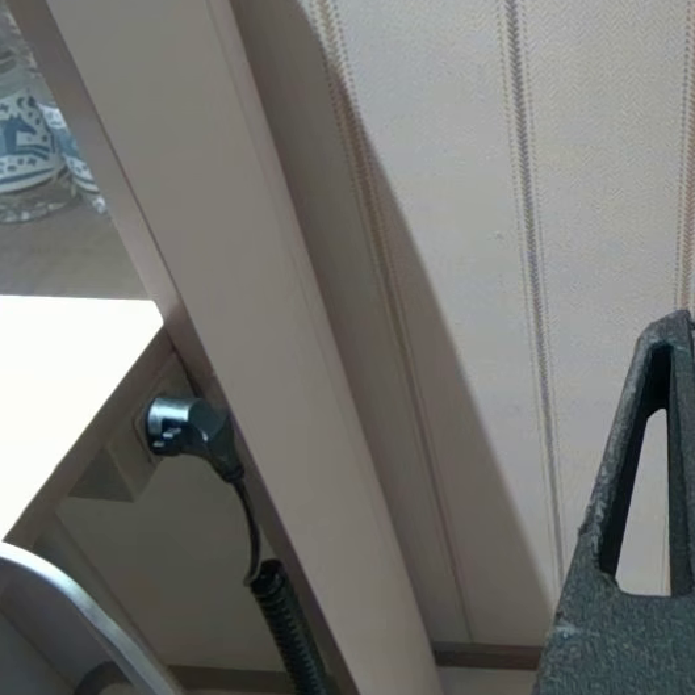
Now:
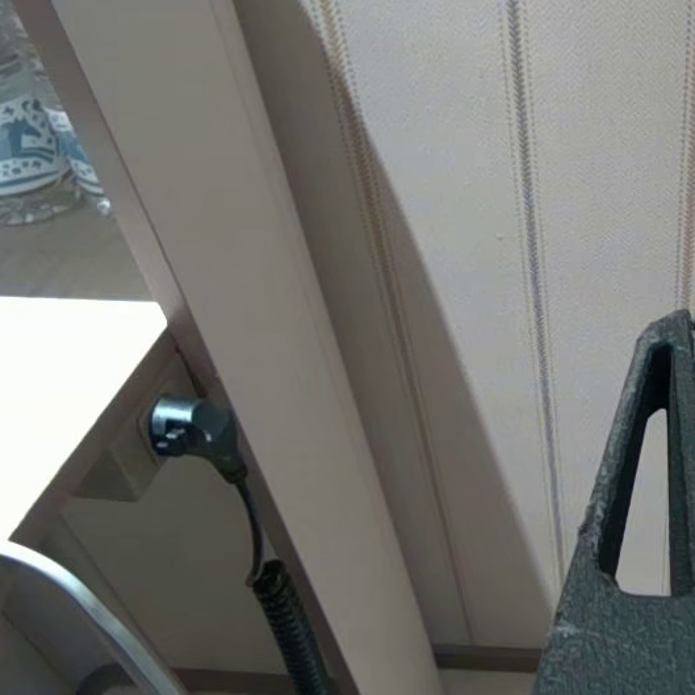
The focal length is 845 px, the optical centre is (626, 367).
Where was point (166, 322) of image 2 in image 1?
[162, 321]
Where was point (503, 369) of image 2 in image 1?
[502, 367]
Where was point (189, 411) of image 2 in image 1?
[186, 411]
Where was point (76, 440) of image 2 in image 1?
[72, 440]
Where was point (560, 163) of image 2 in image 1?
[558, 160]
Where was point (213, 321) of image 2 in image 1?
[210, 320]
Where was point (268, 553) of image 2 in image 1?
[266, 553]
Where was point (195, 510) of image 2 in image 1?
[193, 508]
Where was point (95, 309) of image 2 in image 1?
[90, 307]
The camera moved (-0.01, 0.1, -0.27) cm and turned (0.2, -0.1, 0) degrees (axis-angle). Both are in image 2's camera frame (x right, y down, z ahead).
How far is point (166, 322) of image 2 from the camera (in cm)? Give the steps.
Match in image 1: (162, 321)
Lens distortion: small
Without the rotation = (162, 321) rotated by (-0.2, 0.1, 0) degrees = (164, 324)
Disparity in x = 164 - 166 = -2 px, too small to triangulate
Depth by eye ~ 47.1 cm
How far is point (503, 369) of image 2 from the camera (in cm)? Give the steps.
Match in image 1: (502, 367)
Lens distortion: small
Without the rotation = (502, 367) rotated by (-0.2, 0.1, 0) degrees = (504, 370)
Disparity in x = 504 - 503 = 1 px, too small to triangulate
Depth by eye ~ 72.7 cm
